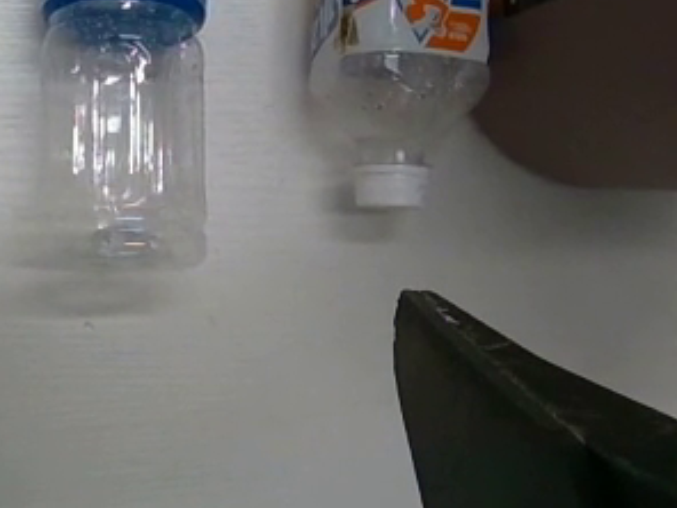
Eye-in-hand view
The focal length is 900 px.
Query: distance camera the spot at (442, 348)
A) 449 mm
B) 127 mm
C) 239 mm
Result: B) 127 mm
Query: distance camera the spot at (145, 344)
A) 174 mm
B) 379 mm
C) 80 mm
D) 37 mm
Result: B) 379 mm
Query: distance camera the spot at (58, 415)
A) 366 mm
B) 726 mm
Result: A) 366 mm
